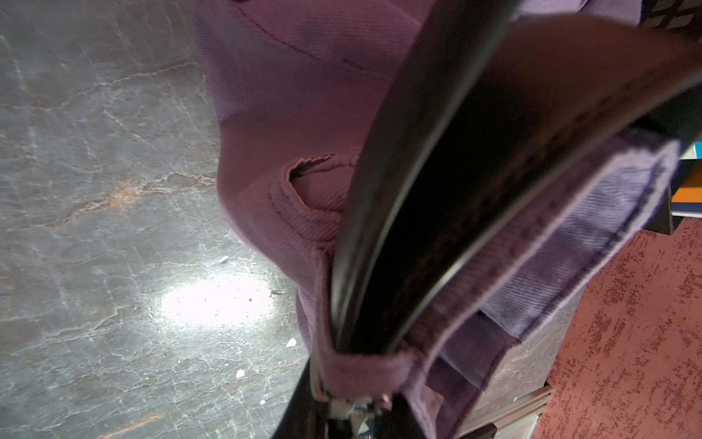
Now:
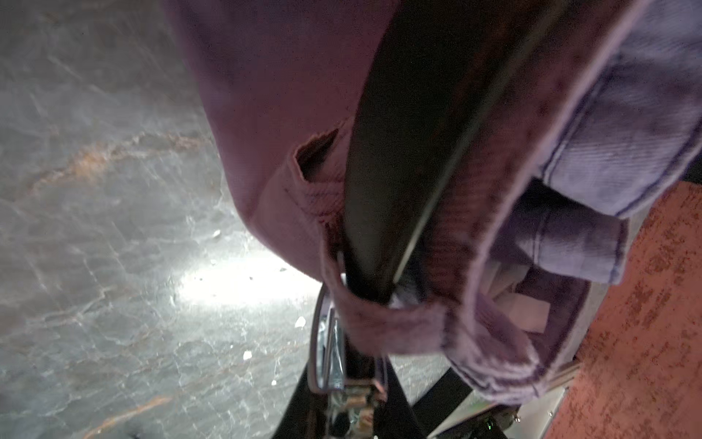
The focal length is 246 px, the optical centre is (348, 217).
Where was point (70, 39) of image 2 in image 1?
[124, 99]
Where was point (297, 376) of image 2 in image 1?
[286, 395]
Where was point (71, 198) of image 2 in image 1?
[102, 226]
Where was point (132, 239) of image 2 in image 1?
[150, 262]
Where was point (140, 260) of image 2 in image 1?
[153, 281]
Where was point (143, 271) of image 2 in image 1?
[154, 291]
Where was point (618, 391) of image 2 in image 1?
[585, 417]
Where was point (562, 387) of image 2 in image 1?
[534, 414]
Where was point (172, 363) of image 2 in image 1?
[169, 380]
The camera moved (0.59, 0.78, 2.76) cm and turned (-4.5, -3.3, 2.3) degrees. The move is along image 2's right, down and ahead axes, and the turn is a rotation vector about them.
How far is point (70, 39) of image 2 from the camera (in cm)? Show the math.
In image 1: (124, 99)
Lens distortion: small, but non-square pixels can throw off triangulation
Depth by eye ~ 11.0 cm
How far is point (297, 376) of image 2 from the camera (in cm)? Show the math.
In image 1: (286, 395)
Lens distortion: small, but non-square pixels can throw off triangulation
Depth by eye ~ 23.5 cm
